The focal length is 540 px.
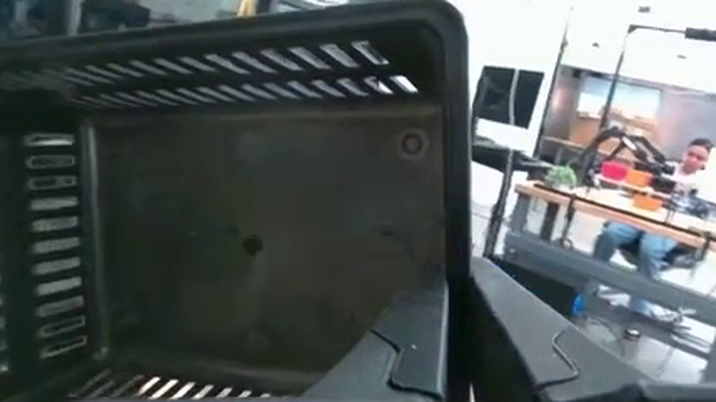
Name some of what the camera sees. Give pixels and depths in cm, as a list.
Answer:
- basket [194, 257]: 19.5 cm

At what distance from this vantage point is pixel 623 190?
2.871 meters

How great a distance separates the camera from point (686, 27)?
3.662 metres

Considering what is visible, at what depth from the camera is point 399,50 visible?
0.118 meters

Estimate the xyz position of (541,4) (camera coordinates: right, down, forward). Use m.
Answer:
(1.472, -1.579, 4.185)

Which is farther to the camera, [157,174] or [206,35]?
[157,174]

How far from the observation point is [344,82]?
14.7cm

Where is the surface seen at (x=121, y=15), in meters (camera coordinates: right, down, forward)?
(-1.564, -1.232, 3.685)

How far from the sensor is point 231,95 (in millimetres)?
167

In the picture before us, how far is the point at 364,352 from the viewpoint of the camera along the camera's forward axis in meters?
0.068

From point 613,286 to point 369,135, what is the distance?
298.8 cm

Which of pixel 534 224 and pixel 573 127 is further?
pixel 573 127

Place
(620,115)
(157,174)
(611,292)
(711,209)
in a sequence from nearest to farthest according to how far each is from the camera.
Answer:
(157,174) → (711,209) → (611,292) → (620,115)

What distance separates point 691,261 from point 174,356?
3.404 meters

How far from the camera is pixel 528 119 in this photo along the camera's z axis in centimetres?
325.8

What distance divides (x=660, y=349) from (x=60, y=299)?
3449mm

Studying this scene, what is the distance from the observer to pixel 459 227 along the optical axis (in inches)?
3.95

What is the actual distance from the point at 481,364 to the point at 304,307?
0.103 m
